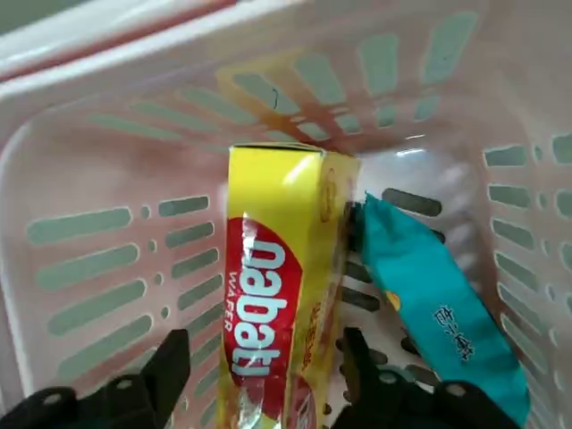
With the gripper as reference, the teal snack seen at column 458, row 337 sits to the right.
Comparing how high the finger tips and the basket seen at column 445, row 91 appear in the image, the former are lower.
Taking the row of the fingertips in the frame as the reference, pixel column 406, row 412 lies below it.
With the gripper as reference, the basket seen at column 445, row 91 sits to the right.
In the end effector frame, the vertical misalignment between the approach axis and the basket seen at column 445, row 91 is 10.3 centimetres up.
